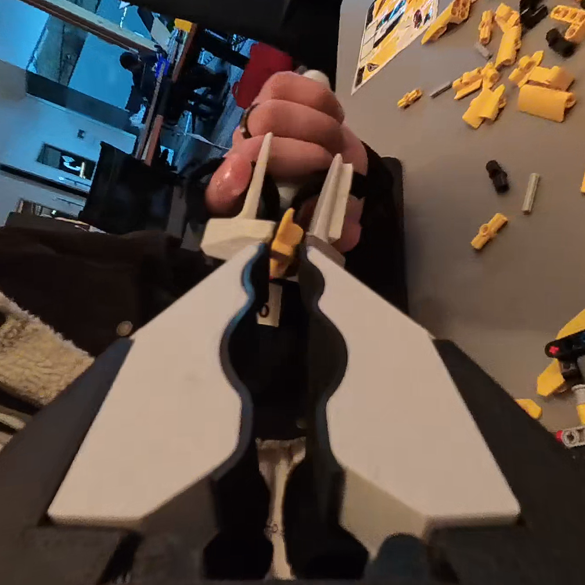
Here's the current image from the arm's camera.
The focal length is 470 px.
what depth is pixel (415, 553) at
It's about 2.3 inches away.
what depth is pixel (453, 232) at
It's about 13.0 inches away.
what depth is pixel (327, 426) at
It's about 3.0 inches away.
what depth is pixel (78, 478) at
It's about 2.7 inches away.
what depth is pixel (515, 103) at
It's about 12.2 inches away.
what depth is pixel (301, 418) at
It's about 15.9 inches away.
